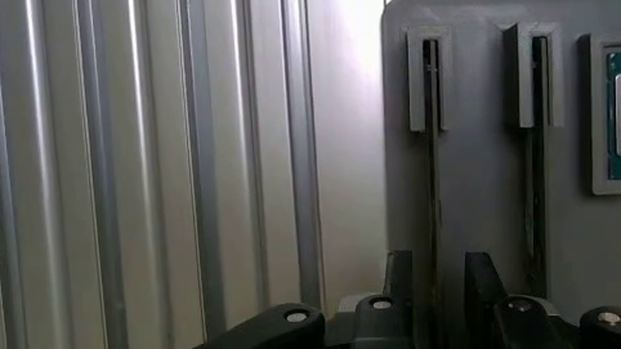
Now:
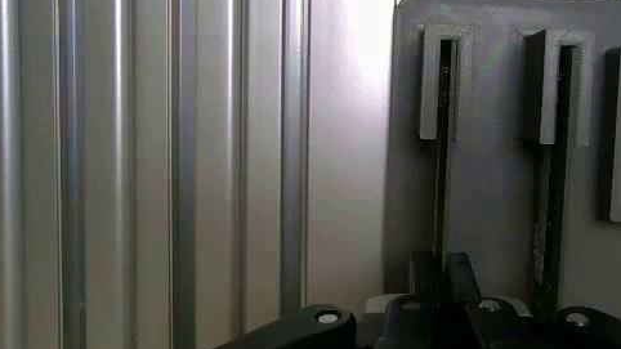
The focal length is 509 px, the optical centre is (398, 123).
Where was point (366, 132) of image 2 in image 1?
[365, 128]
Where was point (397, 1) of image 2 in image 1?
[385, 6]
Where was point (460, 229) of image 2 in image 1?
[457, 211]
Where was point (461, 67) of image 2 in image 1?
[443, 64]
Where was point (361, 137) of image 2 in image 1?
[361, 133]
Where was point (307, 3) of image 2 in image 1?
[303, 15]
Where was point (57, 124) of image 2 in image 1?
[88, 141]
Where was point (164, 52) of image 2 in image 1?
[178, 69]
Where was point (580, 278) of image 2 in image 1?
[571, 248]
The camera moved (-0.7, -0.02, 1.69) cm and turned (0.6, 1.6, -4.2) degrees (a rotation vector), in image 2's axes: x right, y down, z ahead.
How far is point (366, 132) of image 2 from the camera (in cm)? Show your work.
In image 1: (365, 128)
Lens distortion: small
With the camera's turn undone = (365, 128) rotated by (-0.6, -1.6, 4.2) degrees = (350, 130)
Shift in x = 350 - 366 = -16 px
Pixels from centre = 350 - 398 = -48 px
Depth = (focal length * move right - pixels from centre * move ahead) / shift = (509 * (-0.7) - (-48) * 1.69) / (-16) = (-356.3 - (-81.12)) / (-16) = -275.18 / (-16) = 17.2 cm
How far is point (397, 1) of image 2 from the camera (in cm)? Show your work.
In image 1: (385, 6)
Lens distortion: small
With the camera's turn undone = (385, 6) rotated by (-0.6, -1.6, 4.2) degrees = (379, 10)
Shift in x = 379 - 397 = -18 px
Pixels from centre = 379 - 398 = -19 px
Depth = (focal length * move right - pixels from centre * move ahead) / shift = (509 * (-0.7) - (-19) * 1.69) / (-18) = (-356.3 - (-32.11)) / (-18) = -324.19 / (-18) = 18.0 cm
